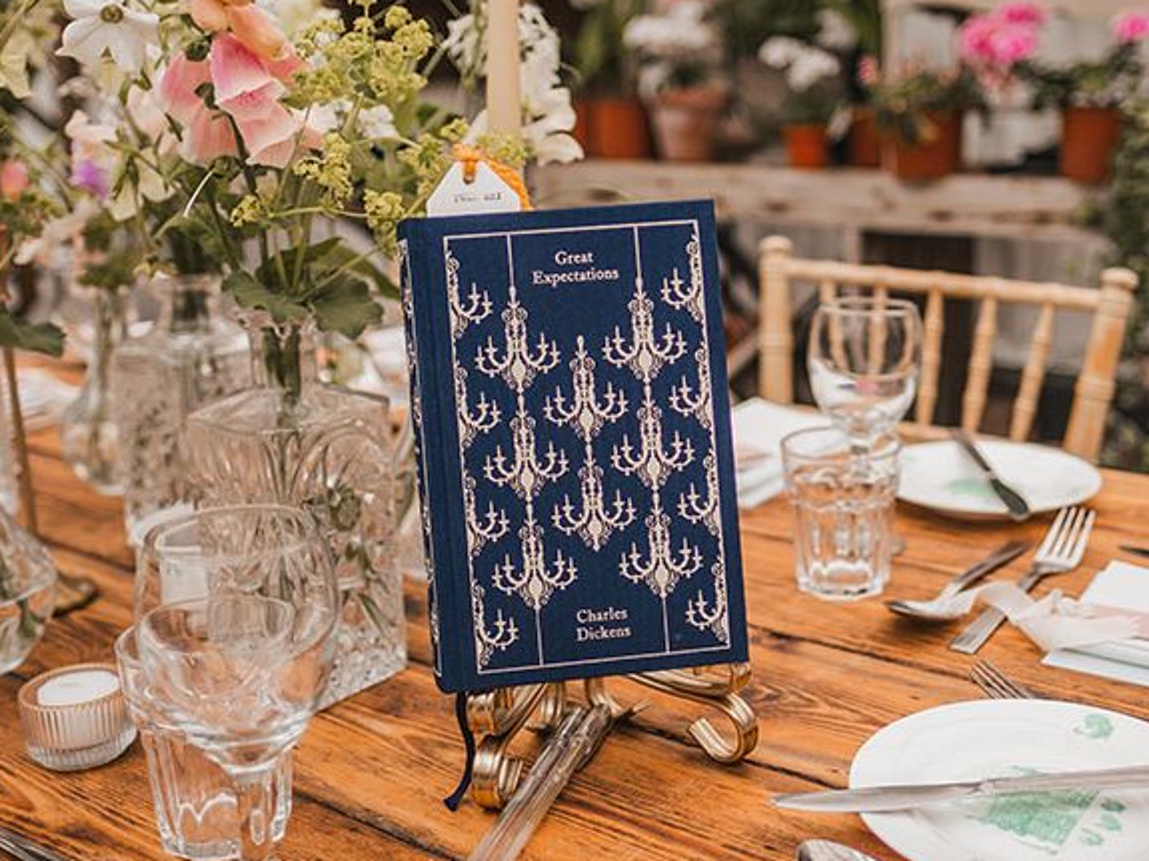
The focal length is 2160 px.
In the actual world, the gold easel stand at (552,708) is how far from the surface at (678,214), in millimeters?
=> Somewhere around 237 millimeters.
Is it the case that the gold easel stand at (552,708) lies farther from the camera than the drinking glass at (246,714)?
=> yes
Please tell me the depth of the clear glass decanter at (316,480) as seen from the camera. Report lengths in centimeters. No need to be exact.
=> It's about 107 centimeters away.
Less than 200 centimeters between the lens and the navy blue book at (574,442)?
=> yes
